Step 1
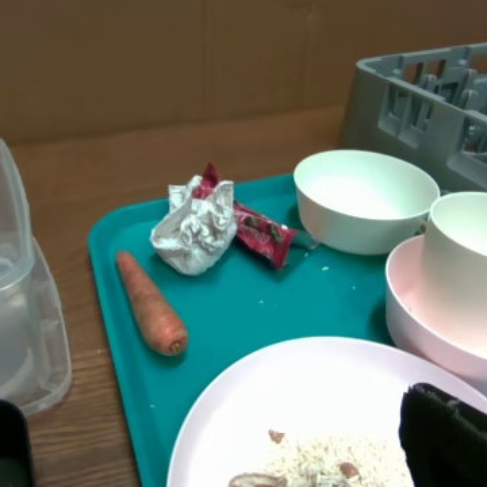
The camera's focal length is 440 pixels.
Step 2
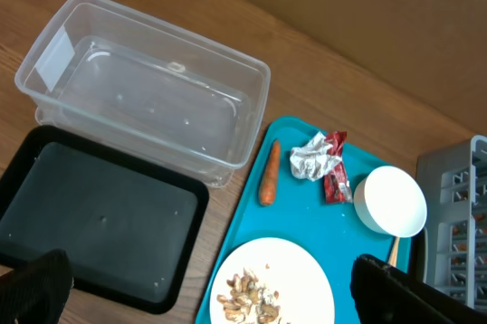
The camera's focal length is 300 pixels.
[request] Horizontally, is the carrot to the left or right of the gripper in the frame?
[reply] right
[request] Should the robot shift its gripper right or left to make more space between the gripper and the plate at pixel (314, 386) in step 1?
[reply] left
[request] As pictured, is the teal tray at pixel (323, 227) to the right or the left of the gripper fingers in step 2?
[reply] right
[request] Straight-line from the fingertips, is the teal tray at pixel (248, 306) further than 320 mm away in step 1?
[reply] no
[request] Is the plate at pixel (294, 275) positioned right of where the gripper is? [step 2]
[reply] yes
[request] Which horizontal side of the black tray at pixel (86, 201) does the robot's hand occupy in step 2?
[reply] right
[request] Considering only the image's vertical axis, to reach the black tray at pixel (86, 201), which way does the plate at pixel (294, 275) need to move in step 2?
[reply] up
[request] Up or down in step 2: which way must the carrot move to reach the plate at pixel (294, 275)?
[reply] down
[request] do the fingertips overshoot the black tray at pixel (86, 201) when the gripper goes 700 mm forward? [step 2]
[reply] yes
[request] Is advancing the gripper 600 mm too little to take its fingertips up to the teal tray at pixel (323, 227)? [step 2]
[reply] no
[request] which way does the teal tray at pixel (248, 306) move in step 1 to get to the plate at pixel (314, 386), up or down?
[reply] down
